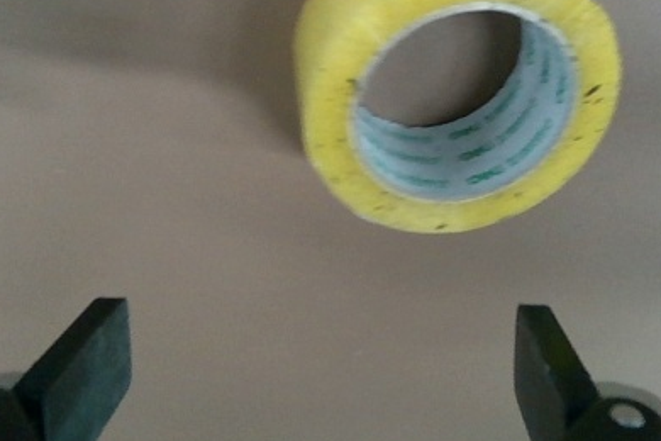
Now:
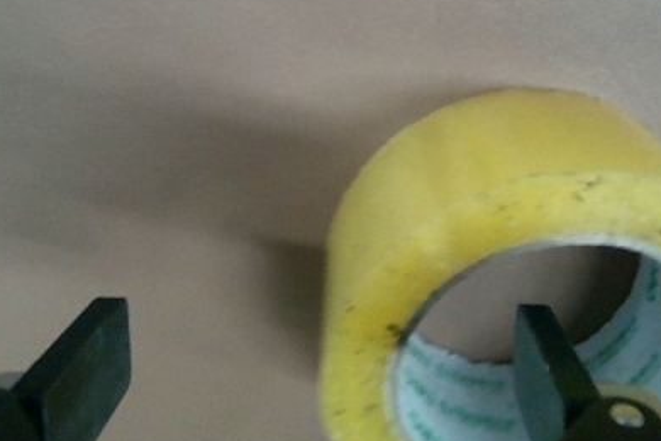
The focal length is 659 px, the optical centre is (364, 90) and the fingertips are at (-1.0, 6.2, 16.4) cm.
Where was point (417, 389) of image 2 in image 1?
[369, 139]
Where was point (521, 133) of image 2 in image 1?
out of view
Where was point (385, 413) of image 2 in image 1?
[350, 143]
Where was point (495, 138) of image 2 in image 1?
out of view
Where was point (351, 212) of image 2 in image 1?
[312, 12]
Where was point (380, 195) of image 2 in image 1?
out of view
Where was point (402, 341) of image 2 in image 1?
[358, 91]
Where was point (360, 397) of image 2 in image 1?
[332, 133]
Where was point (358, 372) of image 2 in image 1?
[329, 115]
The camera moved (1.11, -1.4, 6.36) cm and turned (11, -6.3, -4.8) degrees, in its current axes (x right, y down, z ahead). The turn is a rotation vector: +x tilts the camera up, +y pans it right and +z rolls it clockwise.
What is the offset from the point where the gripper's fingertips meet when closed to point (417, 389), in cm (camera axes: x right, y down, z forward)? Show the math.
Match in image 1: (369, 139)
Lens distortion: small
With the camera's turn undone = (369, 139) rotated by (-11, 6.3, 4.8) degrees = (434, 274)
Shift in y = 274 - 389 = -115 px
Pixels from centre = 274 - 90 = 184 px
Depth = (focal length × move down - pixels from centre × move ahead) / shift = (659 × (-1.4) - 184 × 6.36) / (-115) = (-922.6 - 1170.24) / (-115) = -2092.84 / (-115) = 18.2 cm
Right of the camera = (x - centre x) × depth / focal length = (417 - 364) × 18.2 / 659 = 1.5 cm
Down from the camera = (y - centre y) × depth / focal length = (389 - 90) × 18.2 / 659 = 8.3 cm
Offset = (right, down, depth) - fingertips = (1.5, 8.3, 18.2) - (-1.0, 6.2, 16.4) = (2.5, 2.1, 1.8) cm
Would closing now pinch that exact spot? no
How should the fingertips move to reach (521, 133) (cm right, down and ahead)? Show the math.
Match in image 1: out of view, so can't triangulate
Depth ≈ 14.9 cm
Right of the camera = (x - centre x) × depth / focal length = (521 - 364) × 14.9 / 659 = 3.5 cm
Down from the camera = (y - centre y) × depth / focal length = (133 - 90) × 14.9 / 659 = 1.0 cm
Offset = (right, down, depth) - fingertips = (3.5, 1.0, 14.9) - (-1.0, 6.2, 16.4) = (4.5, -5.2, -1.5) cm
Would closing now pinch that exact spot? no
